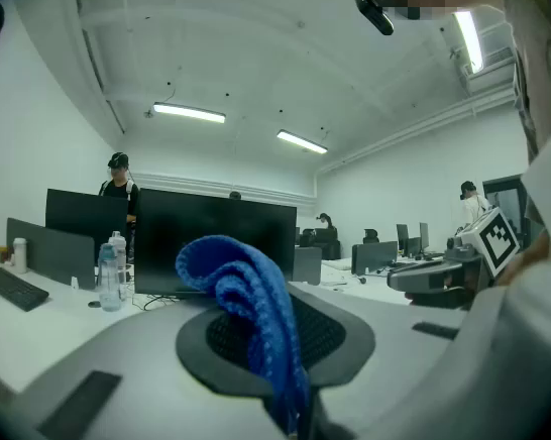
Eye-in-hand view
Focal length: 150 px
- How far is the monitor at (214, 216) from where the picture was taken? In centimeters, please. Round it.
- Approximately 52 centimeters.
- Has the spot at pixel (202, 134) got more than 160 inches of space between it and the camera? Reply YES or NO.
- NO.
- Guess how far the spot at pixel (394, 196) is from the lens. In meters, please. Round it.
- Approximately 2.62 meters.
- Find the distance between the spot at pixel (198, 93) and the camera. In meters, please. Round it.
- Approximately 1.99 meters.
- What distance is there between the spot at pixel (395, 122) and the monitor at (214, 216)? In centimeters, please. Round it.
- Approximately 398 centimeters.
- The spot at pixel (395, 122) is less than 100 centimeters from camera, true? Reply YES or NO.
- NO.
